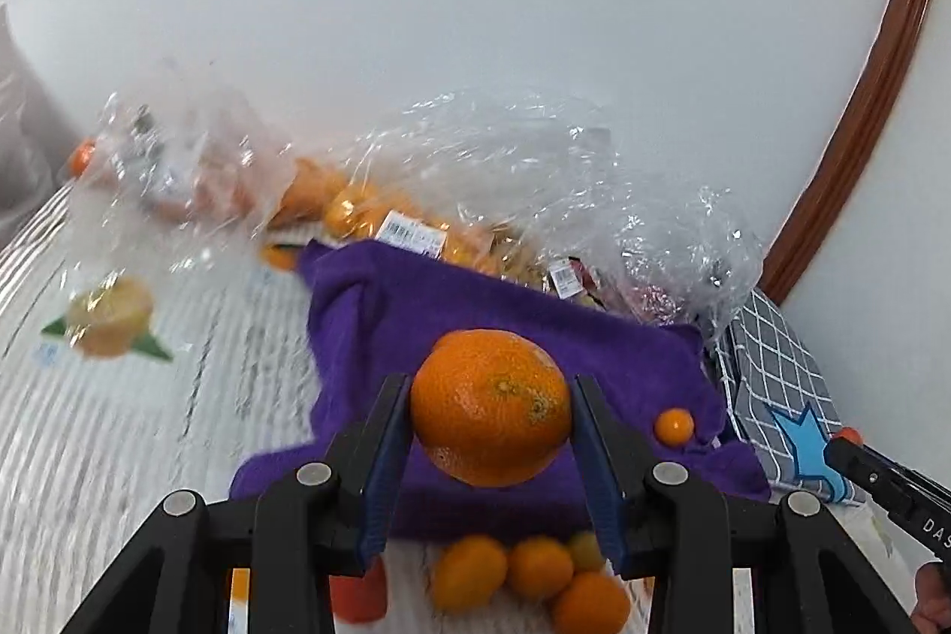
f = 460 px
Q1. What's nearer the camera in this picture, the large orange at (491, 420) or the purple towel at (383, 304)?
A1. large orange

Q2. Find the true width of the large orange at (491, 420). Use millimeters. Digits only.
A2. 39

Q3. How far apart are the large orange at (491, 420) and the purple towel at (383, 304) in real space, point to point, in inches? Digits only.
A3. 9.7

